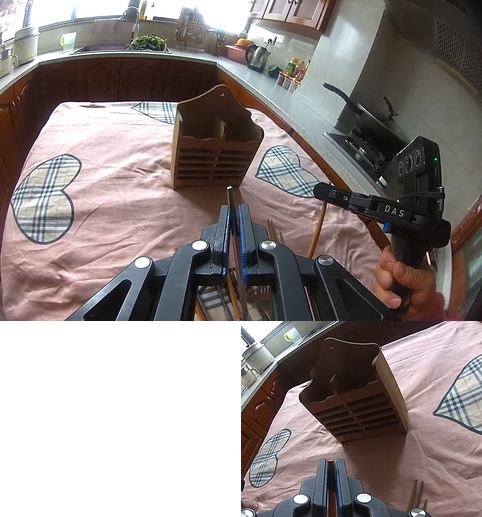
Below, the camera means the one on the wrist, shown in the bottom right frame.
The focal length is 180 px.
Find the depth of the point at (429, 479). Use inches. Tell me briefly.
Roughly 8.8 in.
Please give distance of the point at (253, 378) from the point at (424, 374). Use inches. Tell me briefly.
approx 62.8 in
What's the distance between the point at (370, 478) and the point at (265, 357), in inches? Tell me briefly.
~69.6 in
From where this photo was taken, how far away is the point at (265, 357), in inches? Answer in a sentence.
It's about 60.9 in away.
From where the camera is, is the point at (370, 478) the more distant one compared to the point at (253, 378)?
no
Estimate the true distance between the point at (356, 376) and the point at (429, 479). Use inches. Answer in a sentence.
I'd say 7.6 in.
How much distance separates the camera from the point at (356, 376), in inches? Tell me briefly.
Close to 11.3 in.
